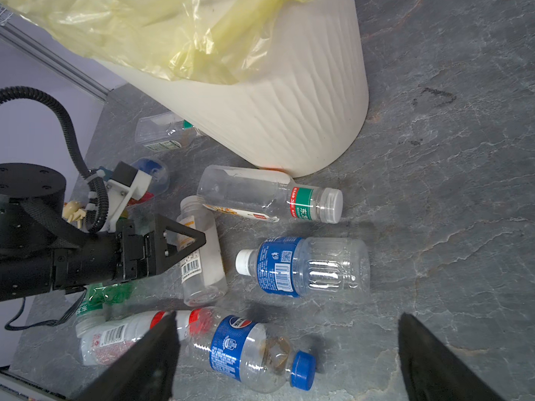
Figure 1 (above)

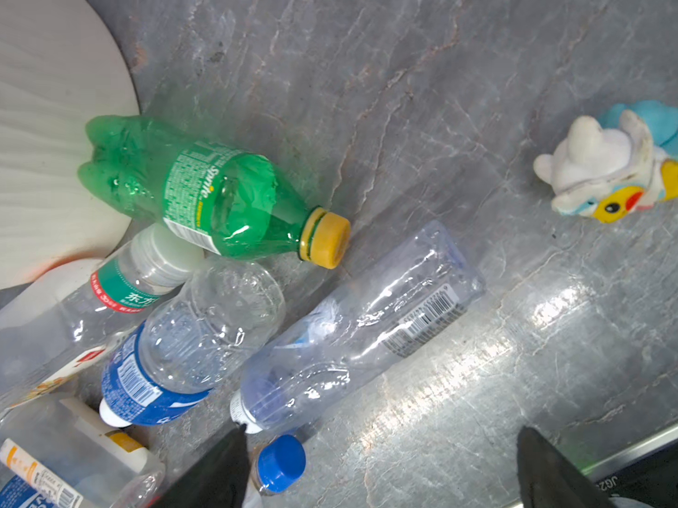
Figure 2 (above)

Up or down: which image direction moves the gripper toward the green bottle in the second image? up
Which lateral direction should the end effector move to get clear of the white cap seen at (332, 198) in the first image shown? left
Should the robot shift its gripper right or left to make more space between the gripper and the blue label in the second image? right
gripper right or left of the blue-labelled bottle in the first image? left
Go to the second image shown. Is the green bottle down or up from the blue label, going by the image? up
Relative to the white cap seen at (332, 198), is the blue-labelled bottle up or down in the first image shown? down
